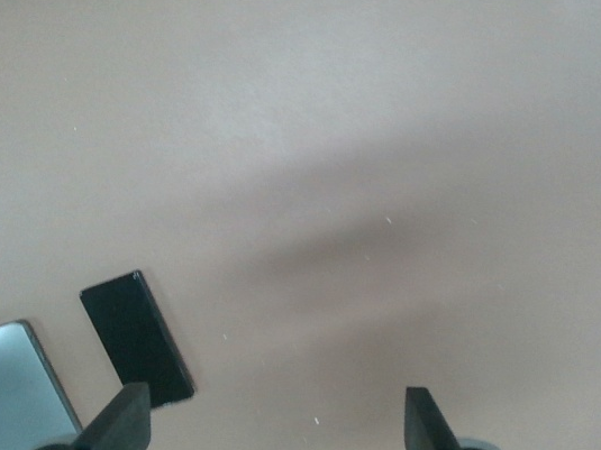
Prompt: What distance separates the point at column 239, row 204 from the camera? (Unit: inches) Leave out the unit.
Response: 17.8

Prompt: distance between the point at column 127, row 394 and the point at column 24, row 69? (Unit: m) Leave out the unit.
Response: 0.421

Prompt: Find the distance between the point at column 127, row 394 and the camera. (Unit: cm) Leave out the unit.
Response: 13.8

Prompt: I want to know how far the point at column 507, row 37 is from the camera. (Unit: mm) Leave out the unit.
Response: 413

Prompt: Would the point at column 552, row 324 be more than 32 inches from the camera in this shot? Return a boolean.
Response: False

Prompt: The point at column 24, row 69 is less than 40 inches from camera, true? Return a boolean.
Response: True

